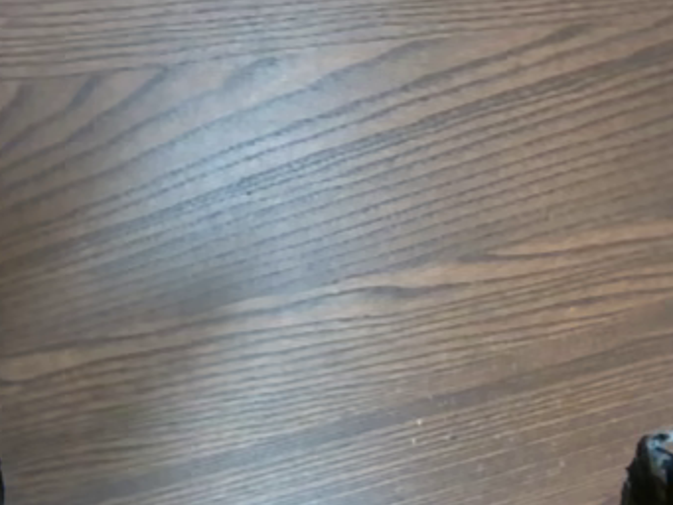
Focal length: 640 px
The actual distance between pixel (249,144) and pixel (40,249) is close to 11.0 cm.
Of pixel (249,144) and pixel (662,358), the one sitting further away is pixel (662,358).
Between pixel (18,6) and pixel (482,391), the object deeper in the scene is pixel (482,391).
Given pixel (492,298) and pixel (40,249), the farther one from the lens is pixel (492,298).
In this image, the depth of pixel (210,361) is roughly 31.8 cm.
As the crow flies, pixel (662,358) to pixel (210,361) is 27.8 cm.
